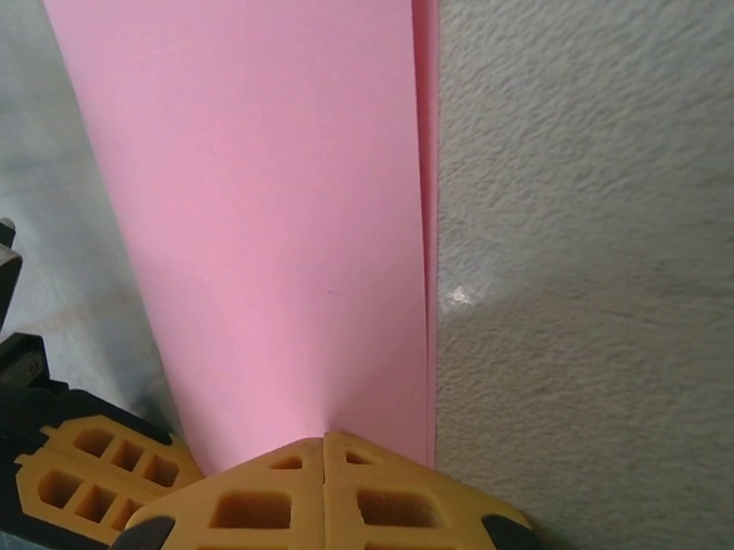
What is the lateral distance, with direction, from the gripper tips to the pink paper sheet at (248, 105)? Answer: 13mm to the left, approximately.
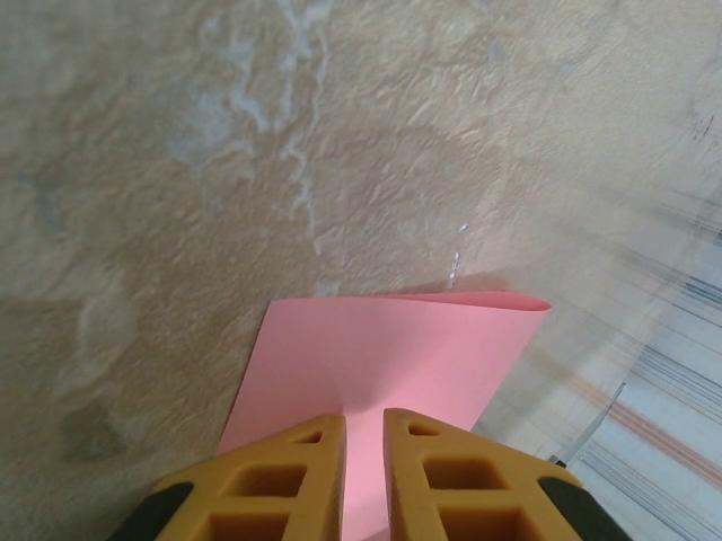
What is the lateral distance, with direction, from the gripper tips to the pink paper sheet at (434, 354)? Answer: 18mm to the right, approximately.
